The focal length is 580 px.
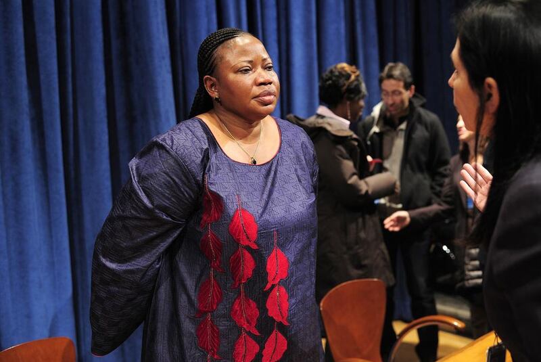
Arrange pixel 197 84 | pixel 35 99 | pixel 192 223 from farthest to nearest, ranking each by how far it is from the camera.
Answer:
1. pixel 197 84
2. pixel 35 99
3. pixel 192 223

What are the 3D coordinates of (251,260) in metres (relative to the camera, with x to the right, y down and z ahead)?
(-0.05, 0.21, 1.55)

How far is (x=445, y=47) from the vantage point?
4402 mm

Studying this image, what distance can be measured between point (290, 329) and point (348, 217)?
3.89 feet

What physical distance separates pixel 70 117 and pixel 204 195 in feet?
4.32

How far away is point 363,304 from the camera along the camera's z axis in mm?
2252

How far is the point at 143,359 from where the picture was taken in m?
1.64

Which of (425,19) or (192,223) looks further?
(425,19)

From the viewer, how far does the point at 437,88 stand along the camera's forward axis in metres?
4.46

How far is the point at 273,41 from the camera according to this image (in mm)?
3348

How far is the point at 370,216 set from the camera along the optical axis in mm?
2795

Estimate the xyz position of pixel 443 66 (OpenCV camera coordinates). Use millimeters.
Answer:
(1329, -876, 4418)

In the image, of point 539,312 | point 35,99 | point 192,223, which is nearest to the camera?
point 539,312

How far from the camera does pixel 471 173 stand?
1356 mm

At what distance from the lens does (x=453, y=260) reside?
144 inches

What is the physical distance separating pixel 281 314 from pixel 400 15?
3.09m

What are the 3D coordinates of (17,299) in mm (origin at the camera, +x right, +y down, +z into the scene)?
(-1072, 502, 2447)

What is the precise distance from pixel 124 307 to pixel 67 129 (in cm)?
127

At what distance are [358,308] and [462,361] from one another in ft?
1.97

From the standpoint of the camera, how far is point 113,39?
8.85ft

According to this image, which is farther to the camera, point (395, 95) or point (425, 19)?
point (425, 19)

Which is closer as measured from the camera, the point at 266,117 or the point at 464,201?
the point at 266,117

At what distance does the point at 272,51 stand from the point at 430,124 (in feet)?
3.26
